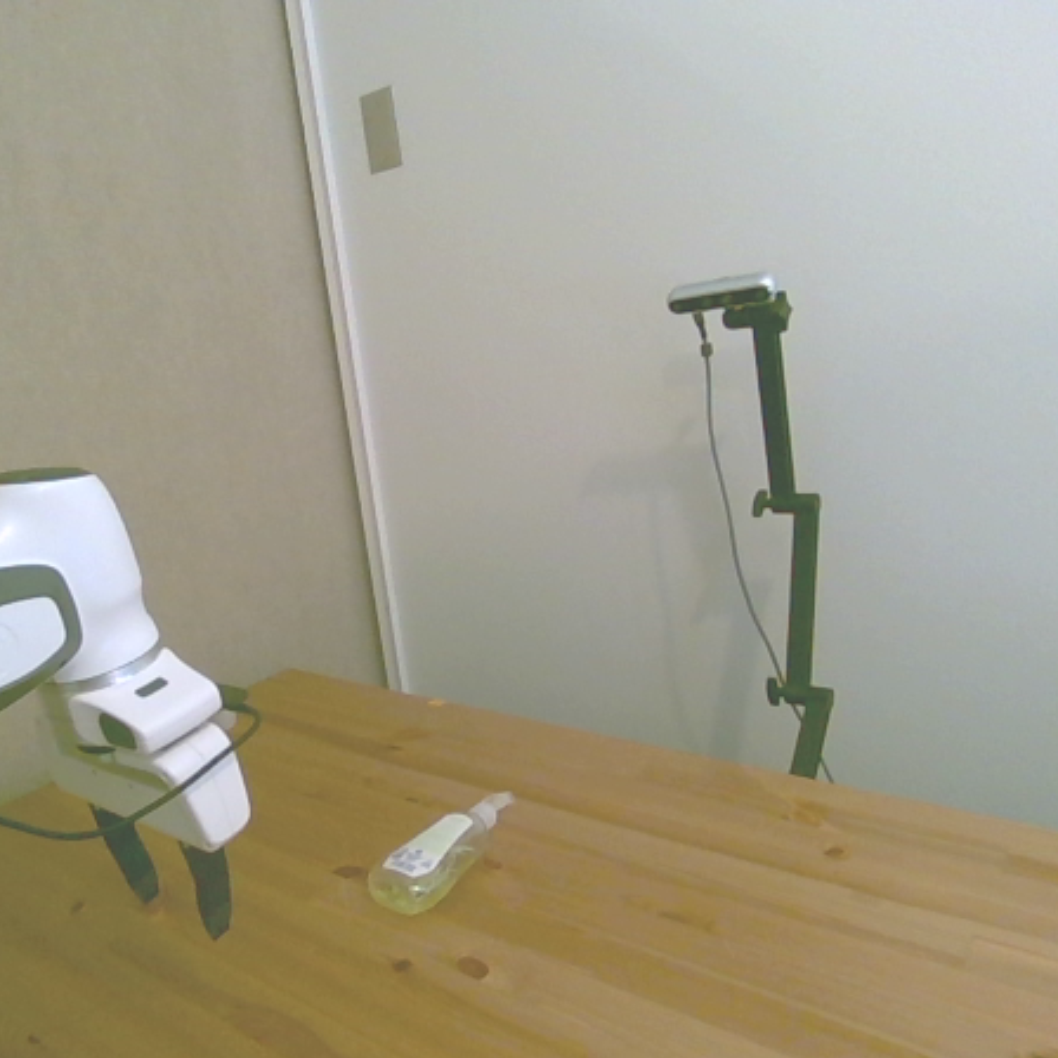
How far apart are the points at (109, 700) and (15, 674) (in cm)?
7.5
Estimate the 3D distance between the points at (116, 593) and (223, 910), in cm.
24.8
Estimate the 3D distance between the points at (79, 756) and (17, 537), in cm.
20.1
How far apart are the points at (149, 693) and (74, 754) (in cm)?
12.9
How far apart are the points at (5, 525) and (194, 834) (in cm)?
23.1
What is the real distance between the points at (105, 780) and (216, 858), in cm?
9.8
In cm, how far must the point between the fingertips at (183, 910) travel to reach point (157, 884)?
4.1
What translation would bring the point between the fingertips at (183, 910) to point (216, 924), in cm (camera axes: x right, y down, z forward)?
3.3, -0.3, -3.7
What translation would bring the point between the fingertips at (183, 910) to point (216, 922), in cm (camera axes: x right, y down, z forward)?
3.3, -0.5, -3.7
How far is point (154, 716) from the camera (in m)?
0.590
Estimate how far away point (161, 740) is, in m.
0.587
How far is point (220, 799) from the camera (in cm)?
60.9
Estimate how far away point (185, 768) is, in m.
0.594
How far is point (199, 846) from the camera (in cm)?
64.2
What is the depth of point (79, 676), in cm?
60.3
